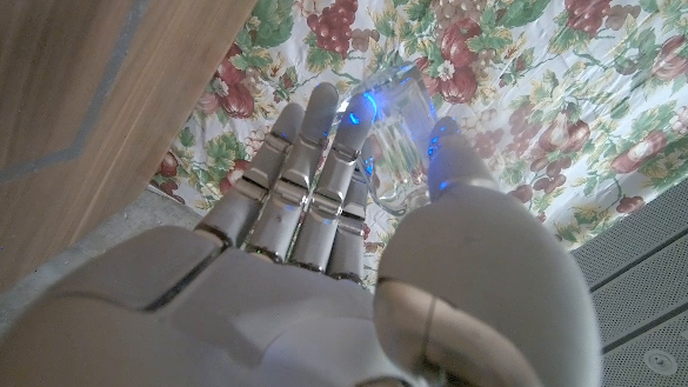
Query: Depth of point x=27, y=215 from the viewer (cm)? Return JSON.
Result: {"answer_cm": 27.5}
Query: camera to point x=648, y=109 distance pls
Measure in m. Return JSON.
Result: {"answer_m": 0.506}
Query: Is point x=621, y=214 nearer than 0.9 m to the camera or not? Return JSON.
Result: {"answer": true}
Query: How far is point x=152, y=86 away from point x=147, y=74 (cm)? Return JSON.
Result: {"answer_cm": 2.8}
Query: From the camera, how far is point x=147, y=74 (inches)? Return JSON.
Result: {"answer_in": 11.8}
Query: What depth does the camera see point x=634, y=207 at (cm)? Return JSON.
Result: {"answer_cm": 56.1}
